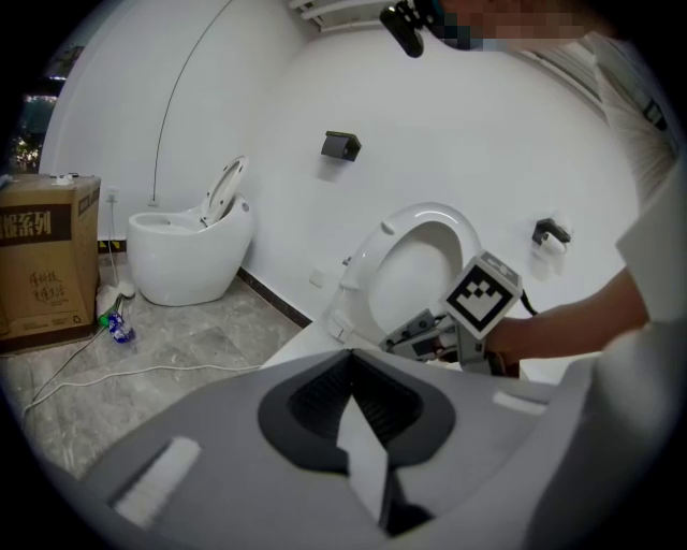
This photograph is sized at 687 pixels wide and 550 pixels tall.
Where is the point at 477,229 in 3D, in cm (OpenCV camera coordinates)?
(58.4, -19.1, 58.7)

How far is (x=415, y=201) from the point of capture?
67.0cm

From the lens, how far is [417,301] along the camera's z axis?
16.36 inches

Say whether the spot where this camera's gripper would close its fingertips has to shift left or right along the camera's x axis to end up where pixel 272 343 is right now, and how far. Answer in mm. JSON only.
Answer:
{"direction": "left", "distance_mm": 384}

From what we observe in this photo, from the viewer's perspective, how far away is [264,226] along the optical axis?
3.281 ft

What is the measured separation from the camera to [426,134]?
0.599 meters

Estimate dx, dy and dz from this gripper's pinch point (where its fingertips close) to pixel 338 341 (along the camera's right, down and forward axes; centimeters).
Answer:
(-2.4, 12.7, 29.7)

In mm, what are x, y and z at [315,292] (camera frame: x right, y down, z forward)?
(-170, 115, 907)

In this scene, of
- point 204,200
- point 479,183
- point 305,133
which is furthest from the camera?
point 305,133

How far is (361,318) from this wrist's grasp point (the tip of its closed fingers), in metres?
0.304

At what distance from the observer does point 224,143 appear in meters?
0.898

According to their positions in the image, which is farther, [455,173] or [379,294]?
[455,173]

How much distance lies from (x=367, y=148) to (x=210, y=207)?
0.904m

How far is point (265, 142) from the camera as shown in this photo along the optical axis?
3.083 ft

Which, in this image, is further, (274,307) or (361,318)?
(274,307)

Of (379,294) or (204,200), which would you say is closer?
(379,294)

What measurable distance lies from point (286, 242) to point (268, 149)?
71.9cm

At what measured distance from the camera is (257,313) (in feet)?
2.967

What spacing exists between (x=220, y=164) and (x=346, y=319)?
59.91 inches

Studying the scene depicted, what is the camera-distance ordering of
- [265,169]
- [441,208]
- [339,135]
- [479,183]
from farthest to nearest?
[265,169], [339,135], [479,183], [441,208]

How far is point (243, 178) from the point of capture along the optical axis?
3.438 ft

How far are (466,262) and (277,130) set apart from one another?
138.6 cm

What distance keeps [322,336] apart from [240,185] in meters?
1.325

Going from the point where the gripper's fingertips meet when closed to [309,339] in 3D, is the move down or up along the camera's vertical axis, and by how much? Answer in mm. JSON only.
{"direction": "down", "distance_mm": 109}

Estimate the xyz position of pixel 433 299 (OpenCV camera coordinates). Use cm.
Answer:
(23.7, 7.2, 40.2)

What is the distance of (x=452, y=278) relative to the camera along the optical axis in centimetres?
38.3

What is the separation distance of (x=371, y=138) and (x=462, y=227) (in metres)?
0.692
